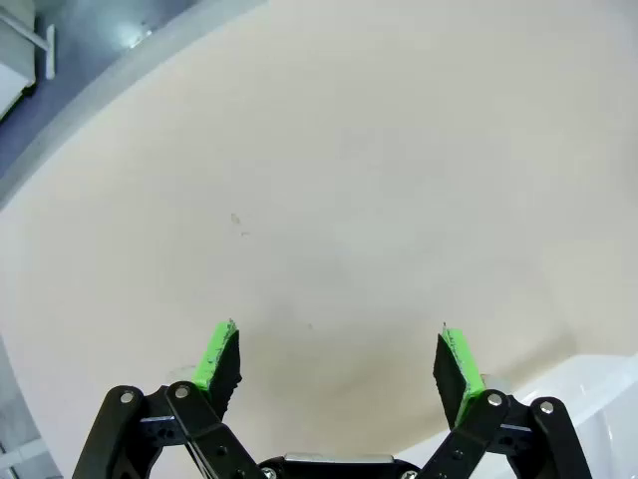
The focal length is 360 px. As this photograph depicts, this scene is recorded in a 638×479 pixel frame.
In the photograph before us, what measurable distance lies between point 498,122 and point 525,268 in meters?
0.11

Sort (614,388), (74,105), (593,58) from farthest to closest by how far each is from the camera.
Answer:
1. (74,105)
2. (593,58)
3. (614,388)

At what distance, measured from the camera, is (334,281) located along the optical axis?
0.24 meters

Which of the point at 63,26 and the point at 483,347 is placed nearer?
the point at 483,347

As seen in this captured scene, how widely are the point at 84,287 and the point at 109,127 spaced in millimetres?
151

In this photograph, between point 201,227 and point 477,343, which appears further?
point 201,227

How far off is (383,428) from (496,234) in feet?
0.51

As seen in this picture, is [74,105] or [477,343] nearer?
[477,343]

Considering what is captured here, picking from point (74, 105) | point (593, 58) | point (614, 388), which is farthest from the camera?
point (74, 105)

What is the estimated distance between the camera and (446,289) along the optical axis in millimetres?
230

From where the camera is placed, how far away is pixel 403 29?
25.5 cm

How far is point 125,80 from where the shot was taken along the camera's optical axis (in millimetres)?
1135

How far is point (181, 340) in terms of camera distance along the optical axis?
0.26 meters

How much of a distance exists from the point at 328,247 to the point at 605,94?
277 millimetres

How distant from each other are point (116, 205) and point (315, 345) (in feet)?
0.67

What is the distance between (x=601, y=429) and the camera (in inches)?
7.73

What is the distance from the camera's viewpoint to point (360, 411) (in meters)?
0.23

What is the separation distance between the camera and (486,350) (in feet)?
0.72

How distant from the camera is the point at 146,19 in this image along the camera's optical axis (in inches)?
45.84

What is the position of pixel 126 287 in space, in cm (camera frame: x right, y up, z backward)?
(-15.9, -3.6, -26.8)

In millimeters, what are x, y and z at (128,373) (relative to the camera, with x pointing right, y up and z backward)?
(-159, -107, -260)

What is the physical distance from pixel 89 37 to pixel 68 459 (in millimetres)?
1693

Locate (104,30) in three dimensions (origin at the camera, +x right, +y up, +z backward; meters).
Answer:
(-0.951, 0.948, -1.198)
